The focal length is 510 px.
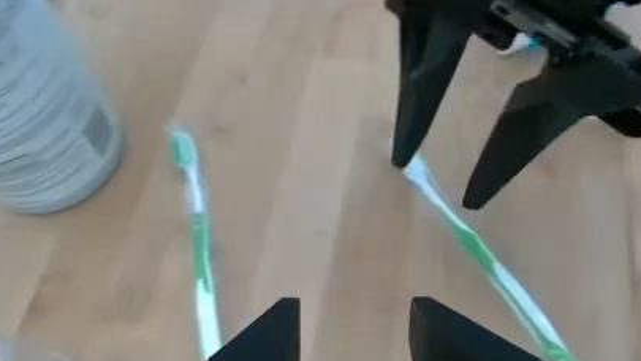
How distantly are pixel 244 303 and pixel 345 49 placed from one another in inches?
8.56

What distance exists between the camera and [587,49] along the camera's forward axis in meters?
0.211

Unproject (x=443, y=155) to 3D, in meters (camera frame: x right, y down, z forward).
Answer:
(0.087, -0.017, 0.368)

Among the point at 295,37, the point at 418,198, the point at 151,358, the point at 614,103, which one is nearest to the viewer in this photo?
the point at 614,103

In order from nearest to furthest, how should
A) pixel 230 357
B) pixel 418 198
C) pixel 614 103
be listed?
pixel 230 357 < pixel 614 103 < pixel 418 198

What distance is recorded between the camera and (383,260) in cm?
33.1

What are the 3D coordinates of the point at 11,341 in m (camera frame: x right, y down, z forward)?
(-0.196, 0.101, 0.309)

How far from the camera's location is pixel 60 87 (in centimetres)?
29.3

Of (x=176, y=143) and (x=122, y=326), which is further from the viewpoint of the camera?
(x=176, y=143)

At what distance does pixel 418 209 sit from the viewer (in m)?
0.348

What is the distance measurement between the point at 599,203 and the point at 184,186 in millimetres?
283

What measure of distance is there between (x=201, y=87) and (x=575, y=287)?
0.299 m

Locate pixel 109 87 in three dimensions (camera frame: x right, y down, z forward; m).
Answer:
(-0.166, -0.072, 0.405)

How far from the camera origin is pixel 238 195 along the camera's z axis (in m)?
0.356

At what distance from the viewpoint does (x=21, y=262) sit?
33.5cm

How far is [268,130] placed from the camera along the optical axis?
1.255 feet

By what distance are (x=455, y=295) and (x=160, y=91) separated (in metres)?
0.266

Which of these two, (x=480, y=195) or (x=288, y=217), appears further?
(x=288, y=217)

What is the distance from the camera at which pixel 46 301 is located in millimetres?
321

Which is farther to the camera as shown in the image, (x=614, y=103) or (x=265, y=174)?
(x=265, y=174)

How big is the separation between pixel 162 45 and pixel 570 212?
33.5 cm

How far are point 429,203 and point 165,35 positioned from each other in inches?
10.10

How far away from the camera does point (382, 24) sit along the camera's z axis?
0.431 meters
